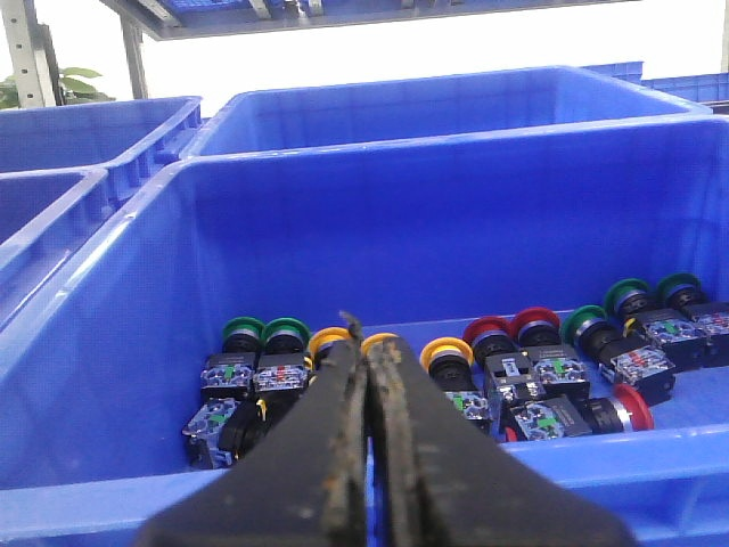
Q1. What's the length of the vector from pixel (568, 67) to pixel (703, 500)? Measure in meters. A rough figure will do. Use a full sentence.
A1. Measured in 3D, the distance from pixel (568, 67) to pixel (703, 500) is 0.64 m.

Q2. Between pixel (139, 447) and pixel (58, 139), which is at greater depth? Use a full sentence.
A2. Between pixel (139, 447) and pixel (58, 139), the object deeper in the scene is pixel (58, 139).

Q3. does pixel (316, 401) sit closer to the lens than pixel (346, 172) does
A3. Yes

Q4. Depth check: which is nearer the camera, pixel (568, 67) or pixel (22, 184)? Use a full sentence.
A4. Comparing pixel (568, 67) and pixel (22, 184), the smaller distance from the camera belongs to pixel (22, 184).

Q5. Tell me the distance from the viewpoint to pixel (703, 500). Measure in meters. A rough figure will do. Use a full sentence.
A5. In camera coordinates, pixel (703, 500) has a depth of 0.15 m.

